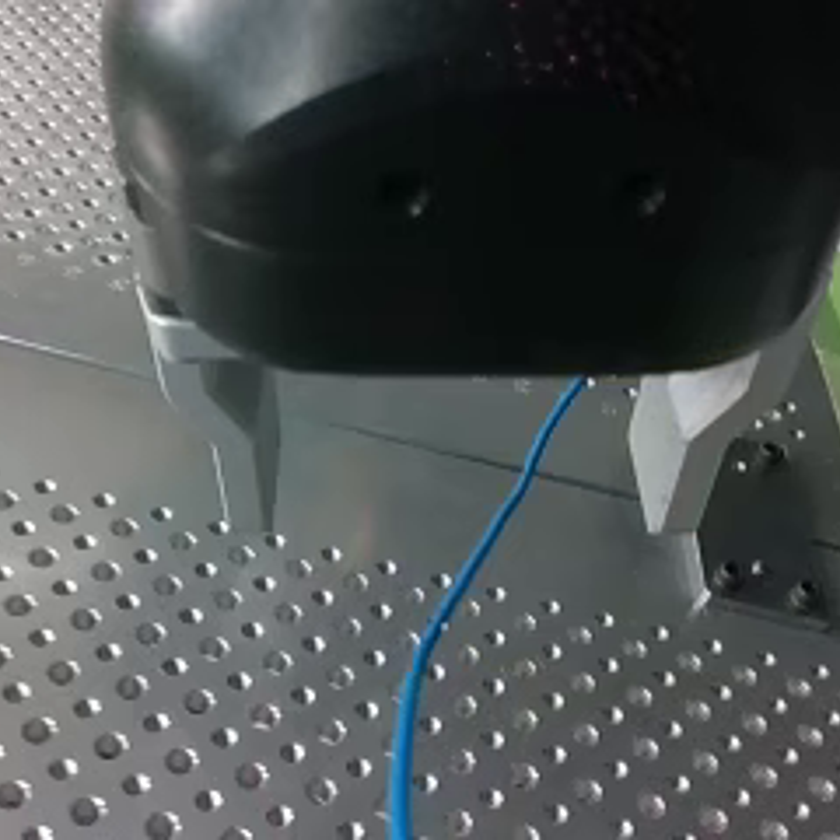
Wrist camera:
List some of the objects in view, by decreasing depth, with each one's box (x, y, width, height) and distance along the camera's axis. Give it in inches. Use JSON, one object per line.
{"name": "black screw", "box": [788, 581, 31, 31], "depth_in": 15.6}
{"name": "black screw", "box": [710, 560, 32, 32], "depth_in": 15.4}

